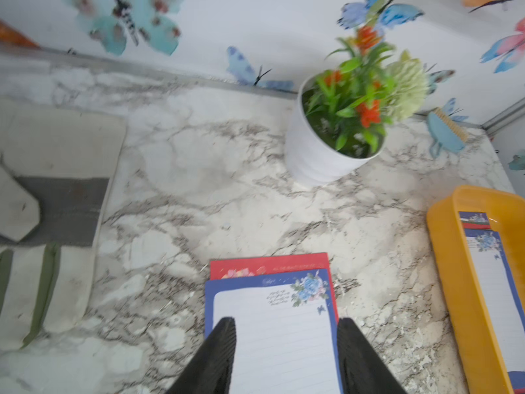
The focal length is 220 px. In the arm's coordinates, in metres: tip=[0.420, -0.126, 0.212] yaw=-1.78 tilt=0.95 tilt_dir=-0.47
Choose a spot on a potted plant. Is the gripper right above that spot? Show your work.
Potted plant: at (357, 97)
Spot straight below the gripper: (228, 315)
Gap right in the picture ≈ 0.085 m
Gap up in the picture ≈ 0.183 m
Picture right, in the arm's axes = (cos(yaw), sin(yaw)) = (cos(-1.78), sin(-1.78)) = (-0.208, -0.978)
Picture up, in the arm's axes = (-sin(yaw), cos(yaw)) = (0.978, -0.208)
Move = gap right × picture right + gap up × picture up = 0.085 × (-0.208, -0.978) + 0.183 × (0.978, -0.208) = (0.161, -0.121) m
New position = tip + move = (0.420, -0.126) + (0.161, -0.121) = (0.581, -0.247) m
Distance to move = √(0.161² + (-0.121)²) = 0.201 m
Lined up (within 0.02 m)? 0.201 ≥ 0.02, so no
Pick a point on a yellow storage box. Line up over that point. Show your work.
Yellow storage box: at (472, 329)
Spot straight below the gripper: (228, 315)
Gap right in the picture ≈ 0.350 m
Gap up in the picture ≈ -0.020 m
Picture right, in the arm's axes = (cos(yaw), sin(yaw)) = (cos(-1.78), sin(-1.78)) = (-0.208, -0.978)
Picture up, in the arm's axes = (-sin(yaw), cos(yaw)) = (0.978, -0.208)
Move = gap right × picture right + gap up × picture up = 0.350 × (-0.208, -0.978) + (-0.020) × (0.978, -0.208) = (-0.092, -0.338) m
New position = tip + move = (0.420, -0.126) + (-0.092, -0.338) = (0.328, -0.464) m
Distance to move = √((-0.092)² + (-0.338)²) = 0.350 m
Lined up before the move (within 0.02 m)? 0.350 ≥ 0.02, so no
